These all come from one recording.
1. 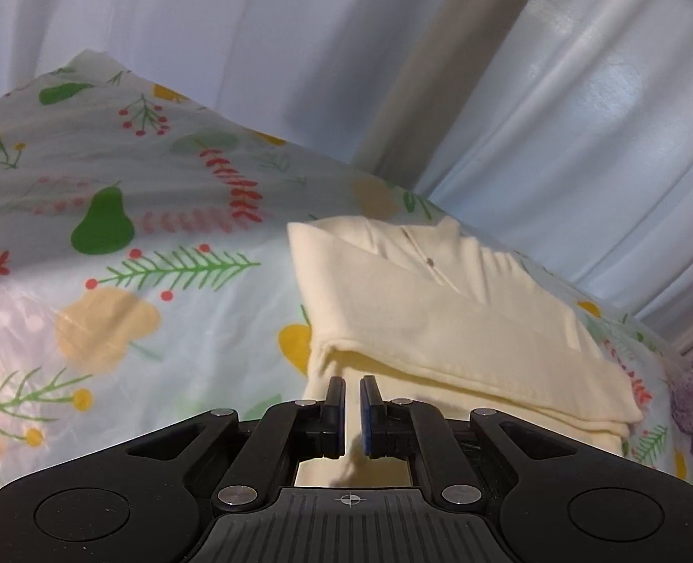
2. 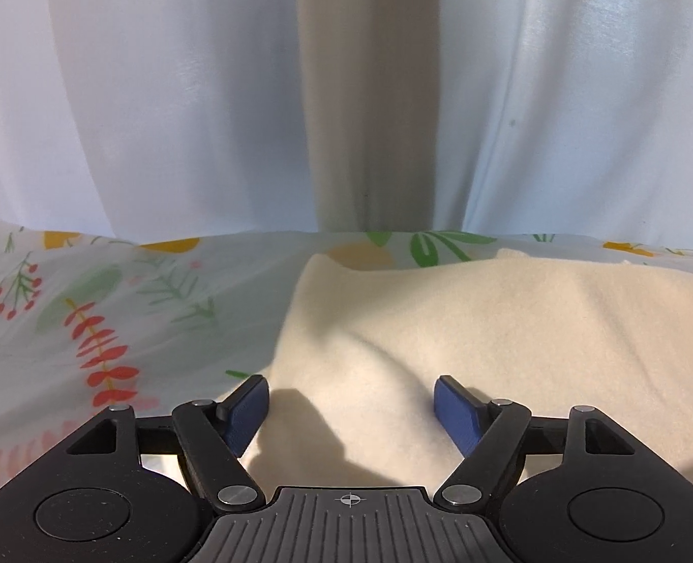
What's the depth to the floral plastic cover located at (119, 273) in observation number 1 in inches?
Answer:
10.2
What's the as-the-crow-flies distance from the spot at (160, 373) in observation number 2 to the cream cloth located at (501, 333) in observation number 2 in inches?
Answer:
7.4
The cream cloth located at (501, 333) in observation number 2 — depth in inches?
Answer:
7.6
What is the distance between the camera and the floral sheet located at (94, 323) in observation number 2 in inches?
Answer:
8.7
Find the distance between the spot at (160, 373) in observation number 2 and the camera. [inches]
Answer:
7.5
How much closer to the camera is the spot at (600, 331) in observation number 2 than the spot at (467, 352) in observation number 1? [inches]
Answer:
5.6
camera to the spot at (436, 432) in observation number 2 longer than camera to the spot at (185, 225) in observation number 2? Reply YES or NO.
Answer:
NO.
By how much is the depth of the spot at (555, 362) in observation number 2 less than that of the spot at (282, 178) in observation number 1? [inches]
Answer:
9.4
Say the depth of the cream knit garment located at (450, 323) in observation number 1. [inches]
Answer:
13.9
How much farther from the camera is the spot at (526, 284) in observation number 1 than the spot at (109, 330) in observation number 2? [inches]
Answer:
10.5
